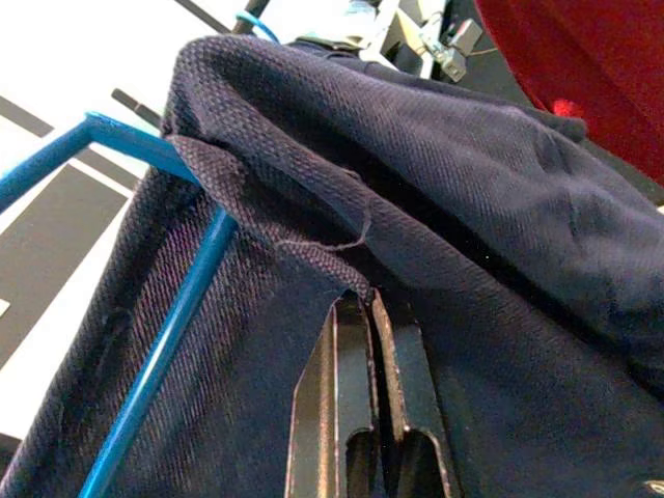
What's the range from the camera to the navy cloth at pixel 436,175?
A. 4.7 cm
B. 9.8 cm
B.
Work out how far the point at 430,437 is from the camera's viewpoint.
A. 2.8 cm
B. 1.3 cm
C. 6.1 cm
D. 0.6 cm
C.
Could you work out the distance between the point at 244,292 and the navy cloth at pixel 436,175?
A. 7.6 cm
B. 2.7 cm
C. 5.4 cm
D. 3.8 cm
C.
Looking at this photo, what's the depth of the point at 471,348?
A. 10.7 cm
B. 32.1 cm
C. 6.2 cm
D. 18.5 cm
A.
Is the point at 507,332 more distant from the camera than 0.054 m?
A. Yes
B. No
A.
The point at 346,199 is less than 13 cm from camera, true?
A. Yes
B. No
A.
